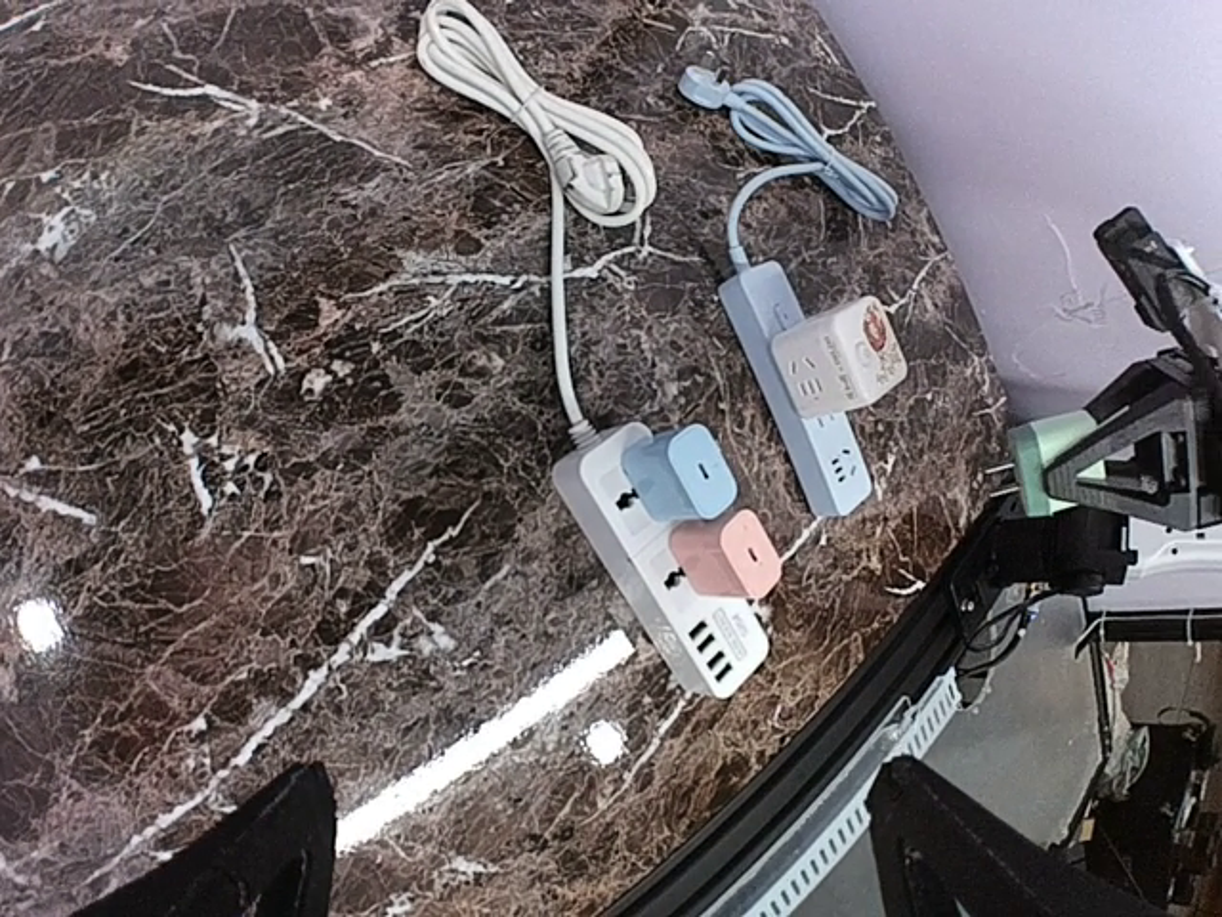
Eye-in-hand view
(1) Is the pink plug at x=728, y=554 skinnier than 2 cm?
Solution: No.
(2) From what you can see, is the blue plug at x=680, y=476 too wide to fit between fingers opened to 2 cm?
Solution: Yes.
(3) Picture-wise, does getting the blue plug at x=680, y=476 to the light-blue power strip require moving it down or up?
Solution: Up.
